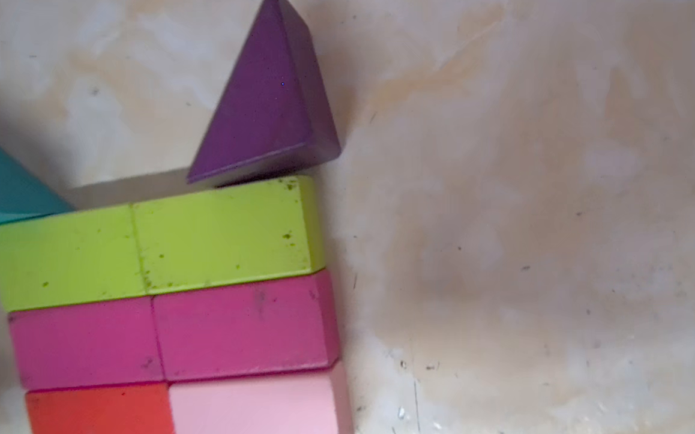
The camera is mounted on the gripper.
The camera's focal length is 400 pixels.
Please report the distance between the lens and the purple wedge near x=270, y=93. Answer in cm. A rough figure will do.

I'd estimate 12 centimeters.

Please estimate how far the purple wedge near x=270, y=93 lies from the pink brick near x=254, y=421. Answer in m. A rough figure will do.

Looks like 0.10 meters.

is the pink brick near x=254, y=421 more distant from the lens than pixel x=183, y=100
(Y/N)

N

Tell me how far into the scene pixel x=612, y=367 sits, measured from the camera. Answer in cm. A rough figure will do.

12 centimeters or so.

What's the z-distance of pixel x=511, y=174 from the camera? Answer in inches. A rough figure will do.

It's 5 inches away.

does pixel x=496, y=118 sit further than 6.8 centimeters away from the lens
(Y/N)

Y

